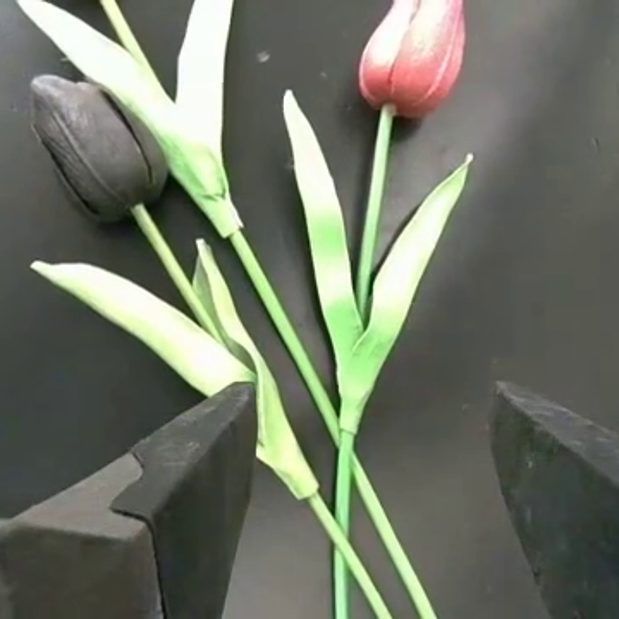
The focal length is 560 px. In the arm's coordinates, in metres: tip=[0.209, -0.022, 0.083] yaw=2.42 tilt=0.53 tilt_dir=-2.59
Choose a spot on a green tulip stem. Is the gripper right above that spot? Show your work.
Green tulip stem: pixel (147, 224)
Where the gripper would land: (314, 407)
Gap right in the image ≈ -0.058 m
Gap up in the image ≈ 0.060 m
Image right, in the arm's axes = (cos(yaw), sin(yaw)) = (cos(2.42), sin(2.42)) = (-0.751, 0.661)
Image up, in the arm's axes = (-sin(yaw), cos(yaw)) = (-0.661, -0.751)
Move = gap right × image right + gap up × image up = -0.058 × (-0.751, 0.661) + 0.060 × (-0.661, -0.751) = (0.004, -0.083) m
New position = tip + move = (0.209, -0.022) + (0.004, -0.083) = (0.213, -0.105) m
Distance to move = √(0.004² + (-0.083)²) = 0.083 m
Lined up (within 0.02 m)? 0.083 ≥ 0.02, so no
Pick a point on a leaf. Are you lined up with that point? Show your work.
Leaf: pixel (205, 363)
Where the gripper would land: (314, 407)
Gap right in the image ≈ -0.038 m
Gap up in the image ≈ 0.014 m
Image right, in the arm's axes = (cos(yaw), sin(yaw)) = (cos(2.42), sin(2.42)) = (-0.751, 0.661)
Image up, in the arm's axes = (-sin(yaw), cos(yaw)) = (-0.661, -0.751)
Move = gap right × image right + gap up × image up = -0.038 × (-0.751, 0.661) + 0.014 × (-0.661, -0.751) = (0.019, -0.036) m
New position = tip + move = (0.209, -0.022) + (0.019, -0.036) = (0.228, -0.058) m
Distance to move = √(0.019² + (-0.036)²) = 0.041 m
Lined up (within 0.02 m)? 0.041 ≥ 0.02, so no
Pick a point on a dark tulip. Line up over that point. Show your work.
Dark tulip: pixel (97, 140)
Where the gripper would land: (314, 407)
Gap right in the image ≈ -0.071 m
Gap up in the image ≈ 0.081 m
Image right, in the arm's axes = (cos(yaw), sin(yaw)) = (cos(2.42), sin(2.42)) = (-0.751, 0.661)
Image up, in the arm's axes = (-sin(yaw), cos(yaw)) = (-0.661, -0.751)
Move = gap right × image right + gap up × image up = -0.071 × (-0.751, 0.661) + 0.081 × (-0.661, -0.751) = (0.000, -0.108) m
New position = tip + move = (0.209, -0.022) + (0.000, -0.108) = (0.209, -0.130) m
Distance to move = √(0.000² + (-0.108)²) = 0.108 m
Lined up already (within 0.02 m)? 0.108 ≥ 0.02, so no
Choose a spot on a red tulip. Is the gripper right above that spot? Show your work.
Red tulip: pixel (411, 62)
Where the gripper would land: (314, 407)
Gap right in the image ≈ 0.030 m
Gap up in the image ≈ 0.119 m
Image right, in the arm's axes = (cos(yaw), sin(yaw)) = (cos(2.42), sin(2.42)) = (-0.751, 0.661)
Image up, in the arm's axes = (-sin(yaw), cos(yaw)) = (-0.661, -0.751)
Move = gap right × image right + gap up × image up = 0.030 × (-0.751, 0.661) + 0.119 × (-0.661, -0.751) = (-0.101, -0.070) m
New position = tip + move = (0.209, -0.022) + (-0.101, -0.070) = (0.108, -0.092) m
Distance to move = √((-0.101)² + (-0.070)²) = 0.123 m
Lined up (within 0.02 m)? 0.123 ≥ 0.02, so no
